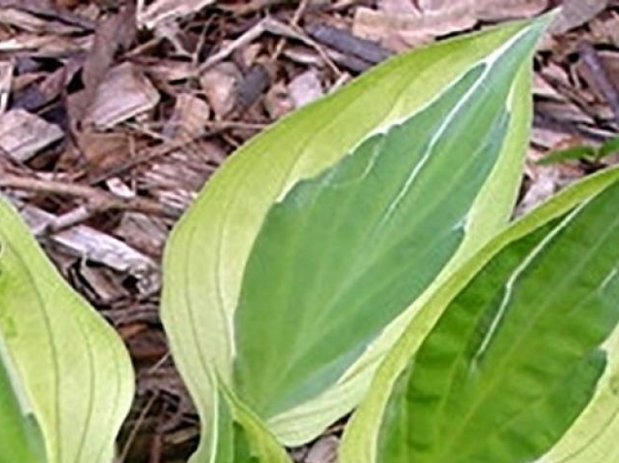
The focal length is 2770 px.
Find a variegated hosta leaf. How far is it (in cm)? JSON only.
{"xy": [344, 228], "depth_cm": 86.7}
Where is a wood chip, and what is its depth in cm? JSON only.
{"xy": [93, 245], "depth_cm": 101.6}
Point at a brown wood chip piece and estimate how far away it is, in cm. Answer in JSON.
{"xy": [21, 132], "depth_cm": 105.3}
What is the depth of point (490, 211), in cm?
85.5
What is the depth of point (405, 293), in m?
0.86
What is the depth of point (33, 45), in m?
1.07
